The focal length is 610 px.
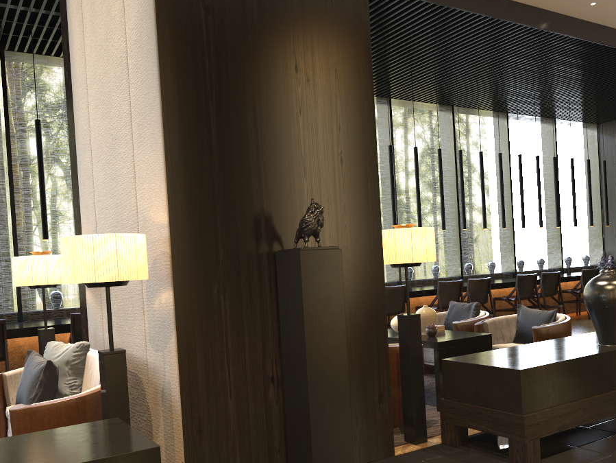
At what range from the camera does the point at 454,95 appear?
425 inches

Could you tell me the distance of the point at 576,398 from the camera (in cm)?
336

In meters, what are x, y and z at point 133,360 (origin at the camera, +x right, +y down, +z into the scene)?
(-1.02, 0.75, 3.50)

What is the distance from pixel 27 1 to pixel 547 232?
1068cm

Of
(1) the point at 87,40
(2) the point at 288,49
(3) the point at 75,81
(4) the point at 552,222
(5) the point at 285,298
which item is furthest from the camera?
(4) the point at 552,222

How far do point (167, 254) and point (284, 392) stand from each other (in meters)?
0.90

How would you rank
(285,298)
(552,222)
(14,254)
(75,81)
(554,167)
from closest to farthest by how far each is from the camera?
(285,298) < (75,81) < (14,254) < (554,167) < (552,222)

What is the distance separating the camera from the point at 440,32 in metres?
7.77

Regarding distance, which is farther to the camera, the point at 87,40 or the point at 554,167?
the point at 554,167

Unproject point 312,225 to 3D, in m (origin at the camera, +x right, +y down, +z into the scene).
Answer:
(0.02, -0.03, 2.94)

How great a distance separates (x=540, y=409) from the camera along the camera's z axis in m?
3.19

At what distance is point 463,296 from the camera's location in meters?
8.62

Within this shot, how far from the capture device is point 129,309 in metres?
3.54

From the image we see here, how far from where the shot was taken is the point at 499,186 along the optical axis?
40.6 feet

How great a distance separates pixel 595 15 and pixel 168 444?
7863mm

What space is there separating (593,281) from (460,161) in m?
6.20

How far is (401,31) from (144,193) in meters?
5.33

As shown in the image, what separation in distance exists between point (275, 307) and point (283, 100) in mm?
1076

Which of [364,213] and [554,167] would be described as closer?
[364,213]

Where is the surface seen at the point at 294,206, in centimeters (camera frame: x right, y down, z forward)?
(-7, -13, 320)

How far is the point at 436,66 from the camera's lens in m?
9.13

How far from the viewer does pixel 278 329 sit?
309 cm

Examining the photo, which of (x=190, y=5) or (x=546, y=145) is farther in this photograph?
(x=546, y=145)
